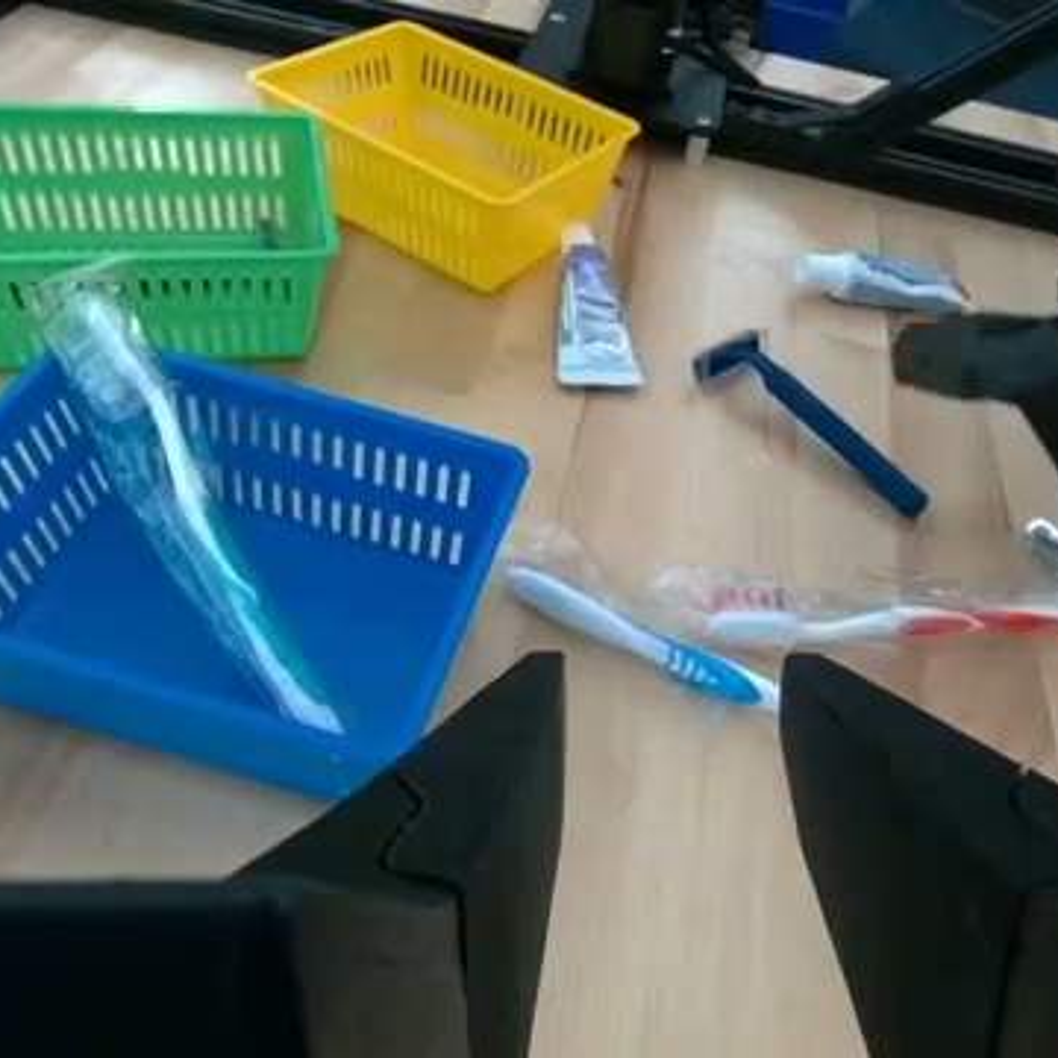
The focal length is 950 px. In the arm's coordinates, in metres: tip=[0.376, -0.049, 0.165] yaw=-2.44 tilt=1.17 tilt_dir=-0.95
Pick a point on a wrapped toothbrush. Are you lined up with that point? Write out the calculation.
Wrapped toothbrush: pixel (177, 486)
Where the gripper would land if lowered straight down: below the image
Gap right in the image ≈ -0.113 m
Gap up in the image ≈ 0.144 m
Image right, in the arm's axes = (cos(yaw), sin(yaw)) = (cos(-2.44), sin(-2.44)) = (-0.764, -0.645)
Image up, in the arm's axes = (-sin(yaw), cos(yaw)) = (0.645, -0.764)
Move = gap right × image right + gap up × image up = -0.113 × (-0.764, -0.645) + 0.144 × (0.645, -0.764) = (0.179, -0.037) m
Goal = tip + move = (0.376, -0.049) + (0.179, -0.037) = (0.555, -0.086) m
Length of the move = √(0.179² + (-0.037)²) = 0.183 m
Lined up (within 0.02 m)? 0.183 ≥ 0.02, so no
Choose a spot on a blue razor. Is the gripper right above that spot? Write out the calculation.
Blue razor: pixel (821, 427)
Where the gripper would land if lowered straight down: below the image
Gap right in the image ≈ 0.111 m
Gap up in the image ≈ 0.256 m
Image right, in the arm's axes = (cos(yaw), sin(yaw)) = (cos(-2.44), sin(-2.44)) = (-0.764, -0.645)
Image up, in the arm's axes = (-sin(yaw), cos(yaw)) = (0.645, -0.764)
Move = gap right × image right + gap up × image up = 0.111 × (-0.764, -0.645) + 0.256 × (0.645, -0.764) = (0.080, -0.267) m
Goal = tip + move = (0.376, -0.049) + (0.080, -0.267) = (0.456, -0.316) m
Length of the move = √(0.080² + (-0.267)²) = 0.279 m
Lined up (within 0.02 m)? 0.279 ≥ 0.02, so no
